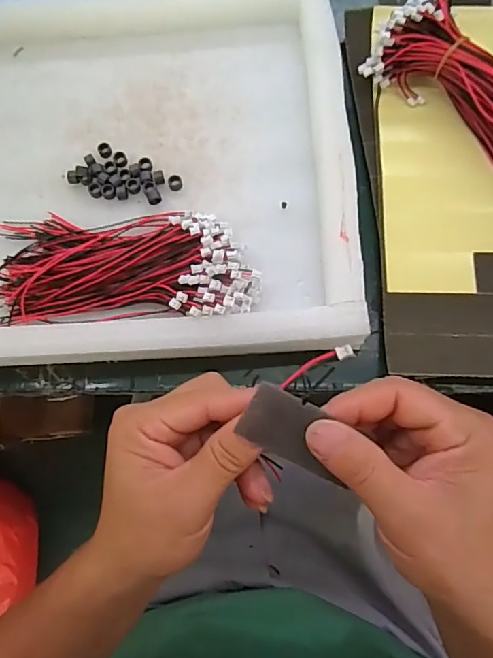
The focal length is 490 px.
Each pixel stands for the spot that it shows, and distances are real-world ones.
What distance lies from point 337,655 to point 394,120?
1.257 feet

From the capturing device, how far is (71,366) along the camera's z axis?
34.9cm

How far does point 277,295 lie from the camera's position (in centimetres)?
34.0

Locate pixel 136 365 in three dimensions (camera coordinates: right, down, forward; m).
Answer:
(-0.080, 0.025, 0.346)

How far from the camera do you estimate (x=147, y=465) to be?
0.760 feet

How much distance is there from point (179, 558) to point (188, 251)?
18.3 centimetres

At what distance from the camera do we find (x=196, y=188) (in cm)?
35.6

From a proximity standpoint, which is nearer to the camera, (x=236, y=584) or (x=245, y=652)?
(x=245, y=652)

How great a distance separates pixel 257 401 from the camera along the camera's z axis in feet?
0.73

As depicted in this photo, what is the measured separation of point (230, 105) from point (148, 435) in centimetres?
26.6

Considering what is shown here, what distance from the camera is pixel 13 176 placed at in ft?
1.16

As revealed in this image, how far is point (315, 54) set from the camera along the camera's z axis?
35.8cm

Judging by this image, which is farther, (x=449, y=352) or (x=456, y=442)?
(x=449, y=352)

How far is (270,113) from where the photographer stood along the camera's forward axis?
0.36 metres

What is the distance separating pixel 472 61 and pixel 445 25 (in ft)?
0.10

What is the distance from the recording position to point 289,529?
1.496 feet

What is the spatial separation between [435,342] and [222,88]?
24.9cm

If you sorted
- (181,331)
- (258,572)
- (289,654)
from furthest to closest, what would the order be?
(258,572), (289,654), (181,331)

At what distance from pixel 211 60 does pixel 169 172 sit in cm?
10.6

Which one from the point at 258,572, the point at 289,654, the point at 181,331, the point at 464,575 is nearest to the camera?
the point at 464,575

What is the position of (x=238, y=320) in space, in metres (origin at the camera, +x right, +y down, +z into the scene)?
(-0.006, -0.006, 0.312)

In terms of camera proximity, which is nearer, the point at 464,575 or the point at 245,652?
the point at 464,575

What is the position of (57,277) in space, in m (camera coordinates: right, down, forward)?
(-0.129, -0.036, 0.323)
